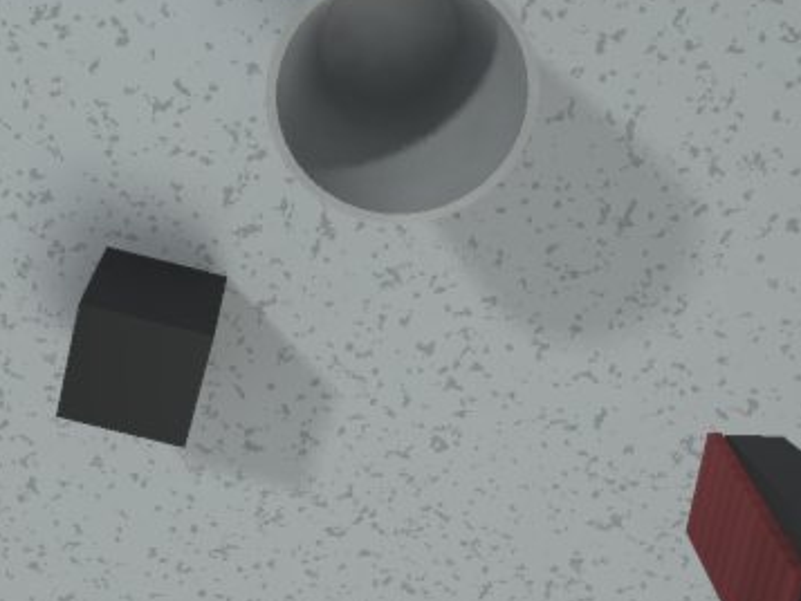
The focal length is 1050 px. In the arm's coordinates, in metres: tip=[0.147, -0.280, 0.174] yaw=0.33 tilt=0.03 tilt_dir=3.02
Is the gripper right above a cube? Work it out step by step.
Cube: pixel (142, 346)
Spot straight below the gripper: (315, 42)
Gap right in the picture ≈ -0.055 m
Gap up in the picture ≈ -0.099 m
Picture right, in the arm's axes = (cos(yaw), sin(yaw)) = (cos(0.33), sin(0.33)) = (0.946, 0.324)
Picture up, in the arm's axes = (-sin(yaw), cos(yaw)) = (-0.324, 0.946)
Move = gap right · picture right + gap up · picture up = -0.055 · (0.946, 0.324) + (-0.099) · (-0.324, 0.946) = (-0.020, -0.111) m
Goal = tip + move = (0.147, -0.280) + (-0.020, -0.111) = (0.127, -0.391) m
Length of the move = √((-0.020)² + (-0.111)²) = 0.113 m
Lined up (within 0.02 m)? 0.113 ≥ 0.02, so no
